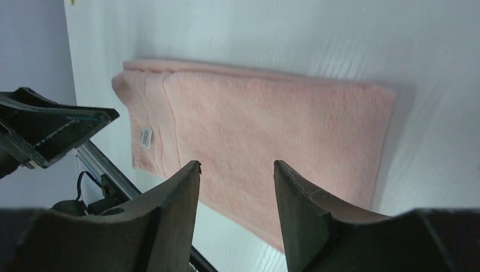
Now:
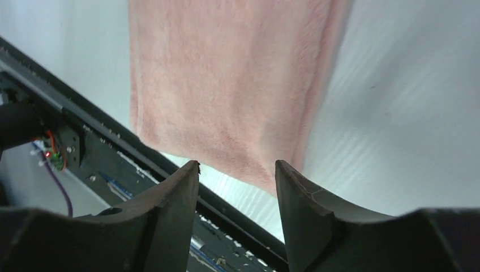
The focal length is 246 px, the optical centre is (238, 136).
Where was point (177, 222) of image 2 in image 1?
on the gripper
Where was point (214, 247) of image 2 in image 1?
out of view
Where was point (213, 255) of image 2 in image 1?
out of view
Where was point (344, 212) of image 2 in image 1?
on the gripper
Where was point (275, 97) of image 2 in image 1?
[240, 215]
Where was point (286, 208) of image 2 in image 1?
on the gripper
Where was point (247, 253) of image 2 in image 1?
out of view
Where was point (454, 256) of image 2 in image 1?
on the gripper
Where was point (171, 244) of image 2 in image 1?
on the gripper
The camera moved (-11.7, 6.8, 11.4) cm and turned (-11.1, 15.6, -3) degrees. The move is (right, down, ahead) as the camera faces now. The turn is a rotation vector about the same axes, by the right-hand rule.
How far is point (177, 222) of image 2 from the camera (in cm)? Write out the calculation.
Match in image 1: it moves with the camera, so can't triangulate
Depth ≈ 10.0 cm
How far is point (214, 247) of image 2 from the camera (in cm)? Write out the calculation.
Match in image 1: out of view, so can't triangulate
Depth ≈ 29.8 cm
